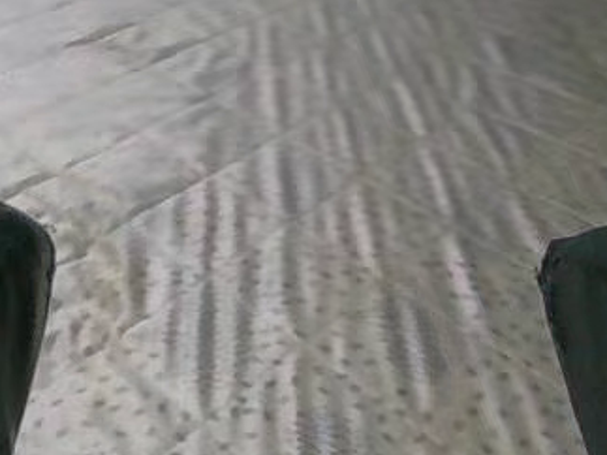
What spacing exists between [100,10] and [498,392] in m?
0.668

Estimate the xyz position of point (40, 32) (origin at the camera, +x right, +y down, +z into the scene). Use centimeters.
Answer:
(-31.0, -22.9, 87.8)

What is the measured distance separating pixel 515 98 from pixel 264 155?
0.981 feet

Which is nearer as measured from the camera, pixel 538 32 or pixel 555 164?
pixel 555 164

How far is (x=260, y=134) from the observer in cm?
76.0

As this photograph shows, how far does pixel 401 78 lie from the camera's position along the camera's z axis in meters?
0.864

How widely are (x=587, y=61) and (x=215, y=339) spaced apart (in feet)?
1.999

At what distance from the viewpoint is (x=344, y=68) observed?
0.869 metres

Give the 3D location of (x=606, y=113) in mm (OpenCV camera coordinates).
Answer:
(319, -121, 842)

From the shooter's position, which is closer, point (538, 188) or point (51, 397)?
point (51, 397)

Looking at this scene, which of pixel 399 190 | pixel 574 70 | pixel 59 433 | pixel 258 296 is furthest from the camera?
pixel 574 70

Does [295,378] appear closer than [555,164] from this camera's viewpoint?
Yes

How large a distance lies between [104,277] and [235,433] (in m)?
0.175

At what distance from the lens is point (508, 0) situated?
1.032 m

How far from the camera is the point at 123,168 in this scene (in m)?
0.701

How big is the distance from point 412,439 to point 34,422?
247 millimetres

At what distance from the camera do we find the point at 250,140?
2.461 feet

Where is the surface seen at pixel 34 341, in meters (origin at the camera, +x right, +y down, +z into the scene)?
(-0.034, 0.015, 0.095)

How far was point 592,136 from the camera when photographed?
80.8 cm

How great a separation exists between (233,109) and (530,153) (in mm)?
298

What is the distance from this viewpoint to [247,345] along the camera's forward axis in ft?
1.828

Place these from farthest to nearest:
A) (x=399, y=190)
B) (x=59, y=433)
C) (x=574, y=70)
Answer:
(x=574, y=70), (x=399, y=190), (x=59, y=433)

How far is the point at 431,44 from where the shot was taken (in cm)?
92.7
